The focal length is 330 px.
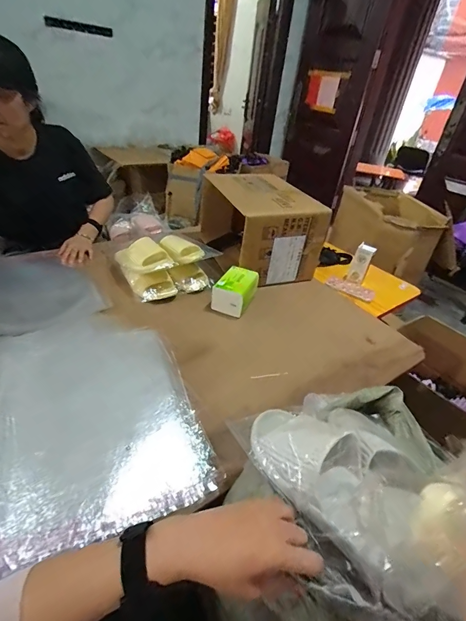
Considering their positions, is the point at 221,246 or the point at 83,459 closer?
the point at 83,459

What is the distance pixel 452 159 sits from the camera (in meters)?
2.126

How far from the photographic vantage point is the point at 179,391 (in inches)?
25.12

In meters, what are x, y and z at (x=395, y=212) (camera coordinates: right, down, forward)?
(1.019, -0.613, 2.057)

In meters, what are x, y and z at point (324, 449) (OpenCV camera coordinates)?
(0.110, 0.167, 0.394)

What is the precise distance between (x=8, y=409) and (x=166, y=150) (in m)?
1.995

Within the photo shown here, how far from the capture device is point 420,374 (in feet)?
3.861

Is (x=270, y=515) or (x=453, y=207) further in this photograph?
(x=453, y=207)

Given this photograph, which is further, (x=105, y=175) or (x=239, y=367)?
(x=105, y=175)

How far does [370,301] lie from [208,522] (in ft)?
2.873

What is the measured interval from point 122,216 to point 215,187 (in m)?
0.549

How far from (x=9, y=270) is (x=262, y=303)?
0.727m

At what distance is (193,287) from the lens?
3.097 ft

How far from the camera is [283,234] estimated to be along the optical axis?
926mm

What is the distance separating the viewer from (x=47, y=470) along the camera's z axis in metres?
0.498

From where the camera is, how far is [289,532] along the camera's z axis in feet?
1.062

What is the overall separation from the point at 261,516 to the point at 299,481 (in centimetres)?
7.7

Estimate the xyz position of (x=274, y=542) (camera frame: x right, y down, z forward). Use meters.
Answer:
(0.039, 0.214, 0.303)

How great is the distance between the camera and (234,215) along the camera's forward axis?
122.2 cm

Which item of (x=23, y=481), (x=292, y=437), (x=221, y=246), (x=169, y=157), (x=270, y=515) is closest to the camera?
(x=270, y=515)

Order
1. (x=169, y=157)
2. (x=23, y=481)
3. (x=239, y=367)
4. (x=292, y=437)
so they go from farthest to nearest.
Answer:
1. (x=169, y=157)
2. (x=239, y=367)
3. (x=23, y=481)
4. (x=292, y=437)

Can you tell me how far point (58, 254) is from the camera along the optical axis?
101.7 centimetres

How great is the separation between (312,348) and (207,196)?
2.097 ft
